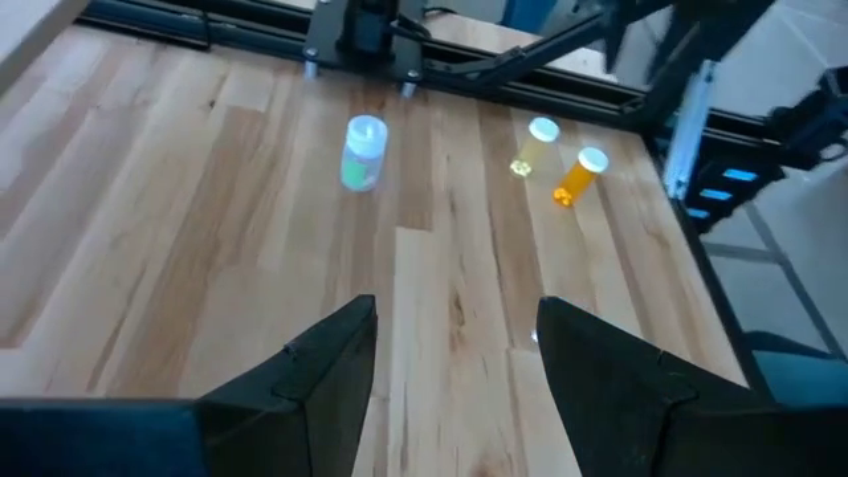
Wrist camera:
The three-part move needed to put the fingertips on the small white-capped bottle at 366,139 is 0.06 m to the left, 0.02 m up and 0.25 m forward.
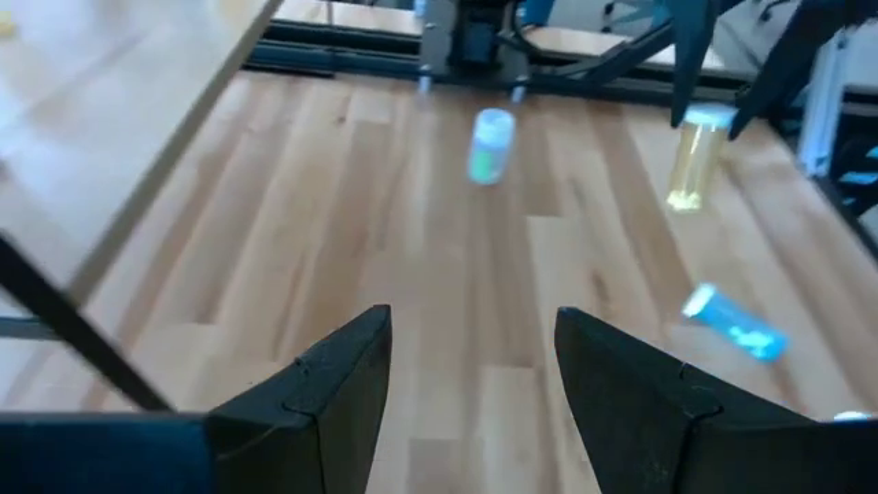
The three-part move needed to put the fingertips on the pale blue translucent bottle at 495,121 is 0.03 m to the right, 0.03 m up and 0.28 m forward.
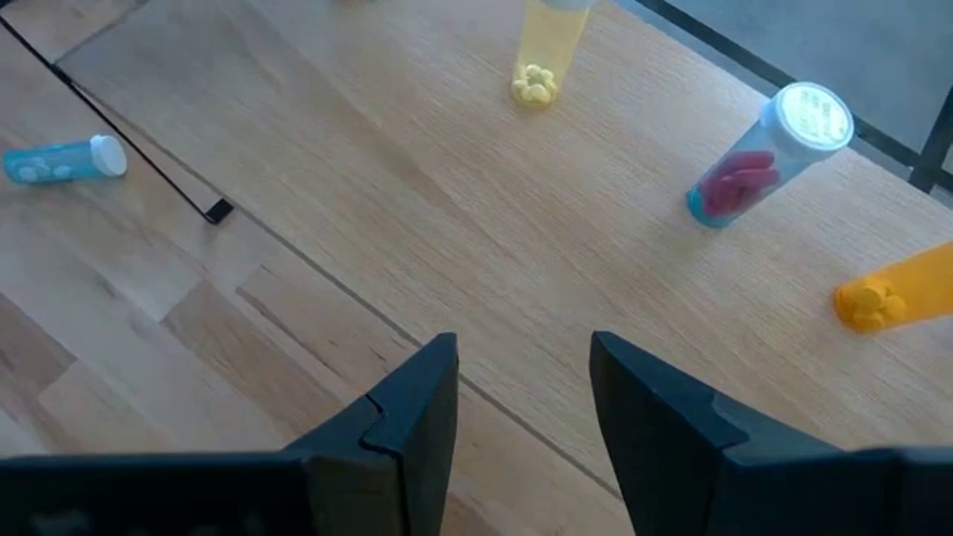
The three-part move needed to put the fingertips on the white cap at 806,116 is 0.09 m to the right, 0.05 m up and 0.06 m forward.
